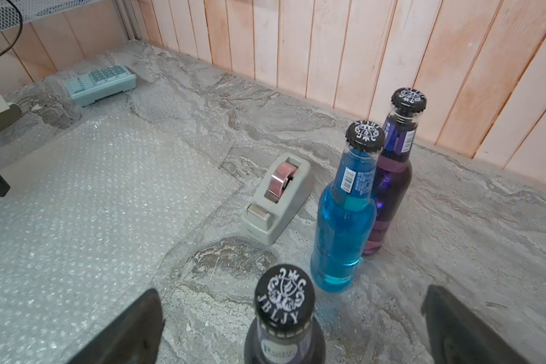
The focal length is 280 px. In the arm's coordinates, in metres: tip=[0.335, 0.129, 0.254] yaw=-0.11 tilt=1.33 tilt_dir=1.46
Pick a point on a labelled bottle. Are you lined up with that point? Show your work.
Labelled bottle: at (284, 357)
Spot straight below the gripper: (297, 348)
Offset right in the picture: about -0.006 m
Offset up in the picture: about 0.002 m
Picture right, in the arm's axes = (cos(yaw), sin(yaw)) = (cos(-0.11), sin(-0.11)) = (0.994, -0.110)
Picture up, in the arm's axes = (-sin(yaw), cos(yaw)) = (0.110, 0.994)
Move = offset right * picture right + offset up * picture up = -0.006 * (0.994, -0.110) + 0.002 * (0.110, 0.994) = (-0.006, 0.003) m
Target = tip + move = (0.335, 0.129) + (-0.006, 0.003) = (0.329, 0.132) m
Length of the move = sqrt((-0.006)^2 + 0.003^2) = 0.007 m
Lined up (within 0.02 m)? 0.007 < 0.02, so yes
